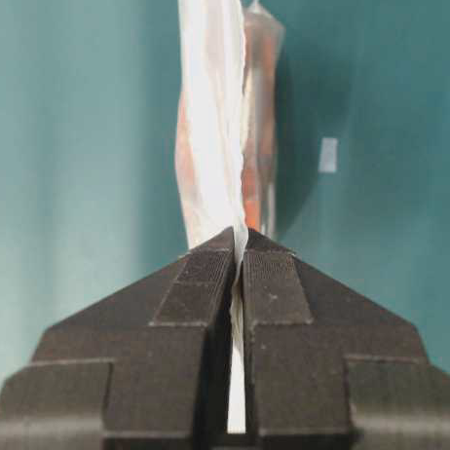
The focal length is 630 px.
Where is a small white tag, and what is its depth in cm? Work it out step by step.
Pixel: (328, 155)
Edges: (327, 174), (328, 138)
Span in pixels = √((328 - 327)² + (174 - 138)²) = 36 px
Actual span ≈ 1.9 cm
Distance = focal length · actual span / span in pixels = 630 · 1.9 / 36 = 33.2 cm
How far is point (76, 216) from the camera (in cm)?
35.0
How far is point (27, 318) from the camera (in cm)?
37.2
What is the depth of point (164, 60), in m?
0.320
